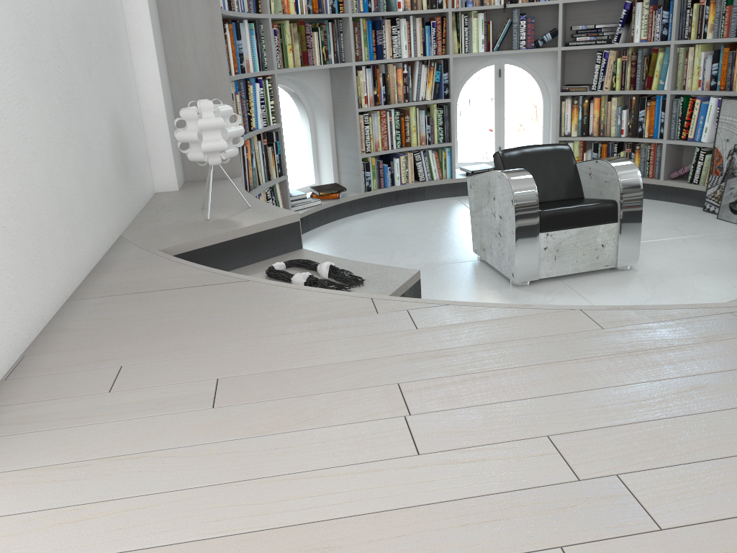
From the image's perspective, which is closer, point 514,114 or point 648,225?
point 648,225

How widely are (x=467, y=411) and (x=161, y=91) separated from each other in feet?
9.24

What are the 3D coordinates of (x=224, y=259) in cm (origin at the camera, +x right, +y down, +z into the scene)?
(-61, 1, 273)

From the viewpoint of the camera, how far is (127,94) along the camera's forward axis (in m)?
3.20

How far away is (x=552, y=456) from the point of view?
1124mm

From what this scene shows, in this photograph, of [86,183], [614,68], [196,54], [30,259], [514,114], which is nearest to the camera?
[30,259]

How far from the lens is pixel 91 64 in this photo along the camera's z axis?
2608 millimetres

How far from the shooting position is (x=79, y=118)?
2380 mm

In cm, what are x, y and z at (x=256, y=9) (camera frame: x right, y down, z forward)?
(-78, -172, 443)

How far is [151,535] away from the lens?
100 centimetres

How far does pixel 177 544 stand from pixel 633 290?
125 inches

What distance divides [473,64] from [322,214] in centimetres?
210

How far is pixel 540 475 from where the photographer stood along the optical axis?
108 centimetres

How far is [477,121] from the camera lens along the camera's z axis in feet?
101

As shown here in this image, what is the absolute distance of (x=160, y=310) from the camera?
1903 mm

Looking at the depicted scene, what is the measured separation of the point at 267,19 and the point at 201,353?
11.5ft

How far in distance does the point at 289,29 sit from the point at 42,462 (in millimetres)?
4189

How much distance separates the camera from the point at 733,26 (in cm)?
462

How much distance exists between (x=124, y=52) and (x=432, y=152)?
328 cm

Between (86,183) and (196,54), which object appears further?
(196,54)

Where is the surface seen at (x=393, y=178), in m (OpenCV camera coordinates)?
(0.23, -0.72, 5.81)

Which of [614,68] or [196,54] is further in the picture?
[614,68]

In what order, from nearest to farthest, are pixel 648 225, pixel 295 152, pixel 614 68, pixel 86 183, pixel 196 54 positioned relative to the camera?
pixel 86 183 → pixel 196 54 → pixel 648 225 → pixel 614 68 → pixel 295 152
